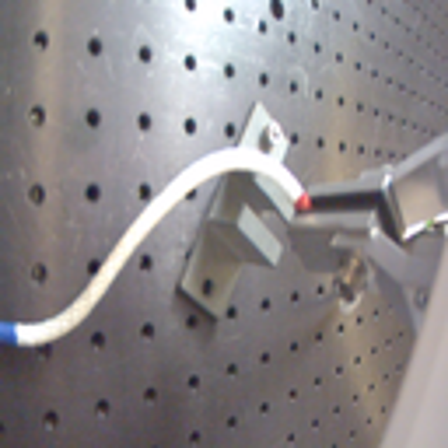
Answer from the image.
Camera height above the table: 15.7 centimeters
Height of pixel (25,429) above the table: 0.0 centimeters
